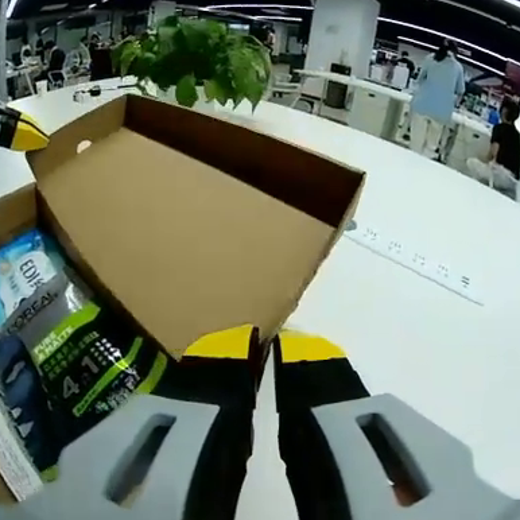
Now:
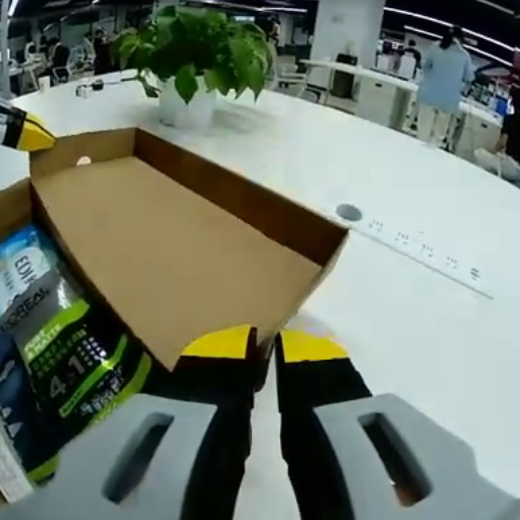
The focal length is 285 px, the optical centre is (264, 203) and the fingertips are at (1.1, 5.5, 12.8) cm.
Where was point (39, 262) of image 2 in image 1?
[45, 266]
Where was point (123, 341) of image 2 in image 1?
[137, 341]
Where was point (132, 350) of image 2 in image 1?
[147, 349]
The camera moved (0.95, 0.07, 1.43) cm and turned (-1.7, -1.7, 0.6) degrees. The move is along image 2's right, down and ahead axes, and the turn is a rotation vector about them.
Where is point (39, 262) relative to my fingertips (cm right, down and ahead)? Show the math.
Match in image 1: (45, 266)
Lens distortion: too large to triangulate
Depth by eye ~ 21.2 cm
Right of the camera ~ -22.1 cm
Down from the camera ~ 5.8 cm
From the fingertips = (right, down, depth) - fingertips = (-22.1, 5.8, 21.2) - (1.1, 5.5, 12.8) = (-23.2, 0.3, 8.4) cm
Is that point where the fingertips would close? no
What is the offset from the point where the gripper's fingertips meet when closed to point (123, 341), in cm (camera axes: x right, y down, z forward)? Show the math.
Match in image 1: (137, 341)
Lens distortion: too large to triangulate
Depth by eye ~ 13.6 cm
Right of the camera ~ -8.1 cm
Down from the camera ~ 8.0 cm
From the fingertips = (right, down, depth) - fingertips = (-8.1, 8.0, 13.6) - (1.1, 5.5, 12.8) = (-9.2, 2.5, 0.8) cm
Is that point where the fingertips would close? no
